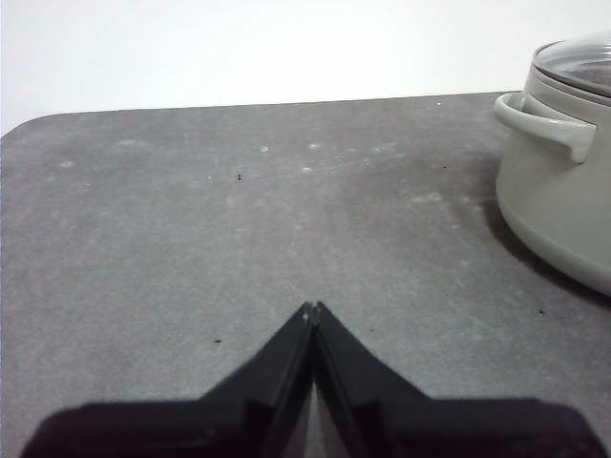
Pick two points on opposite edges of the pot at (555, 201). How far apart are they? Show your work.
Actual span ≈ 17.9 cm
Opposite edges: (552, 43), (552, 265)
Span in the image = 265 - 43 = 222 px
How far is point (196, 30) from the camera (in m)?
0.67
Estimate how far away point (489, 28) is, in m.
0.70
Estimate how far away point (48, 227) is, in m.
0.40
